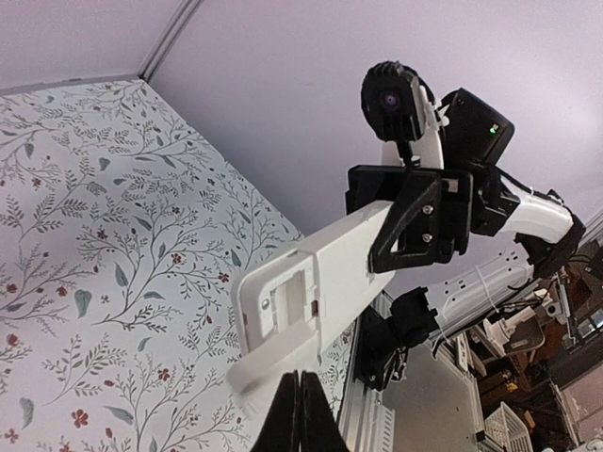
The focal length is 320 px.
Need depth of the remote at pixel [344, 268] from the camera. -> Approximately 150 mm.
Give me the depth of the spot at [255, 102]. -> I'd estimate 663 mm.
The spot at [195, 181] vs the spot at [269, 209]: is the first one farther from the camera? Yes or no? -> No.
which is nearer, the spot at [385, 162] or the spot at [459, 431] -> The spot at [385, 162] is nearer.
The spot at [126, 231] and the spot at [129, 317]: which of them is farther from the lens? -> The spot at [126, 231] lies farther out.
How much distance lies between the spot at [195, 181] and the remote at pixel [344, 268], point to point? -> Close to 457 mm.
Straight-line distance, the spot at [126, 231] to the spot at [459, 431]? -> I'd say 807 mm.
